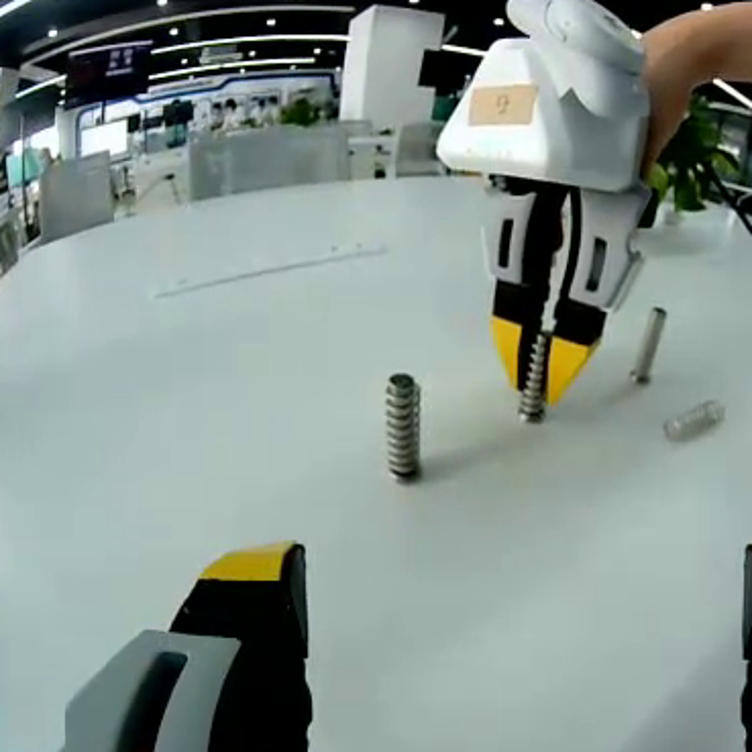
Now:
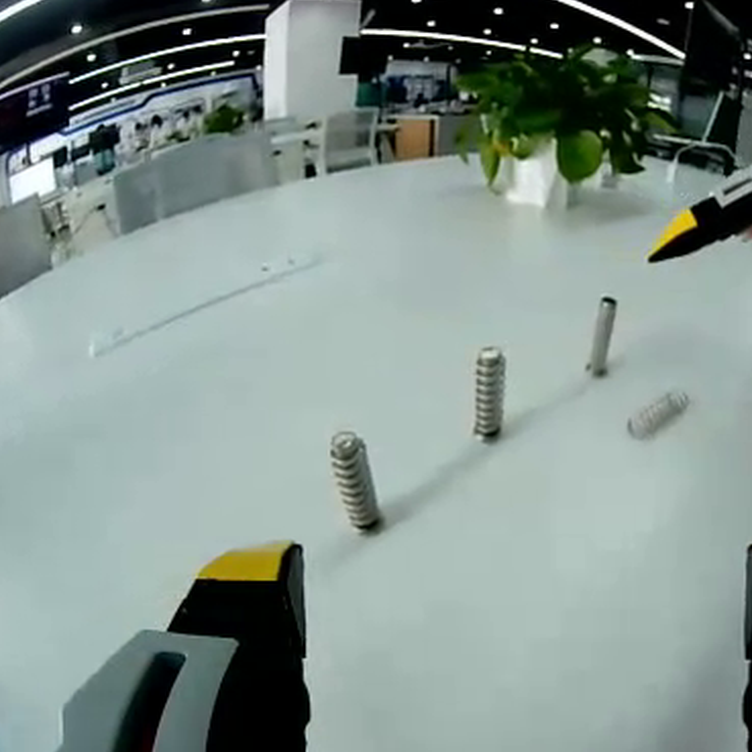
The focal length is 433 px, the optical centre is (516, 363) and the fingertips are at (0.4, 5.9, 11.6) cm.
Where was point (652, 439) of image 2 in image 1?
[686, 444]
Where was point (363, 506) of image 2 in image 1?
[407, 451]
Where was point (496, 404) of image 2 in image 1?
[542, 384]
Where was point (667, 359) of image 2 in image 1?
[709, 377]
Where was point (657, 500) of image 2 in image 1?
[686, 498]
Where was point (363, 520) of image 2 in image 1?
[403, 467]
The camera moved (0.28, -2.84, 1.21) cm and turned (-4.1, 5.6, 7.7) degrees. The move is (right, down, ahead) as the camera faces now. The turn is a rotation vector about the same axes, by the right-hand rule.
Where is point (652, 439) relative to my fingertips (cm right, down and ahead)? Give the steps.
In image 1: (686, 444)
Lens distortion: small
Without the rotation = (686, 444) rotated by (4.1, -5.6, -7.7) degrees = (644, 391)
Parallax in y = 391 − 439 = -48 px
Pixels from centre = 391 − 363 = 28 px
Depth = (focal length × move down − pixels from centre × move ahead) ÷ parallax = (433 × (-2.84) − 28 × 1.21) ÷ (-48) = (-1229.72 − 33.88) ÷ (-48) = -1263.6 ÷ (-48) = 26.3 cm
Right of the camera ≈ 8.6 cm
Down from the camera ≈ 4.8 cm
Offset = (right, down, depth) − fingertips = (8.6, 4.8, 26.3) − (0.4, 5.9, 11.6) = (8.2, -1.1, 14.7) cm
Between the fingers? no
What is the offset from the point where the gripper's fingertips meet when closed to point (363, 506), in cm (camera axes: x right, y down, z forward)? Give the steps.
In image 1: (407, 451)
Lens distortion: too large to triangulate
Estimated depth ≈ 17.9 cm
Right of the camera ≈ -6.9 cm
Down from the camera ≈ 6.5 cm
Offset = (right, down, depth) − fingertips = (-6.9, 6.5, 17.9) − (0.4, 5.9, 11.6) = (-7.3, 0.6, 6.3) cm
Between the fingers? no
